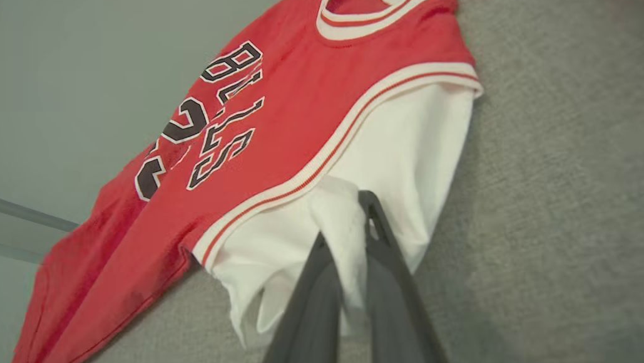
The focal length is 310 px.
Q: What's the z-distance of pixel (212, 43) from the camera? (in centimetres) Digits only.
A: 54.5
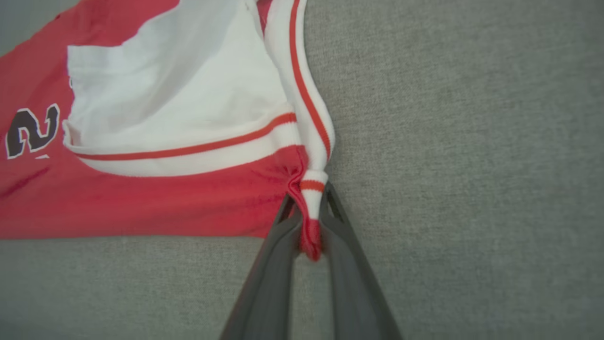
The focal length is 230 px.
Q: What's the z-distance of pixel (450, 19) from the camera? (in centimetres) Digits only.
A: 10.7
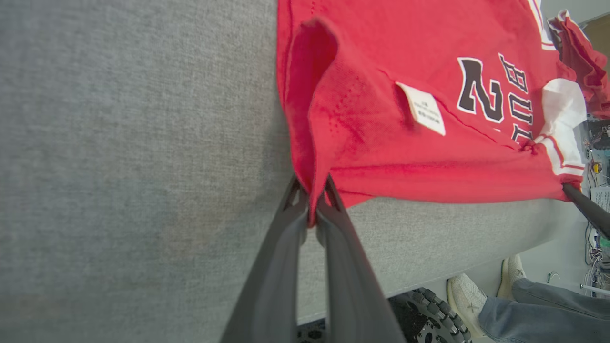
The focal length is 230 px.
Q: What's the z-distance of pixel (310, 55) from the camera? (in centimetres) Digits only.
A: 11.8
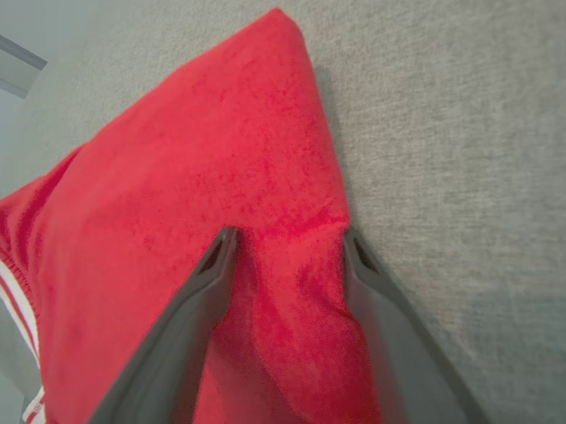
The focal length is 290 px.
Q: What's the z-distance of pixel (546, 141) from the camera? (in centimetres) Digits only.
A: 8.0
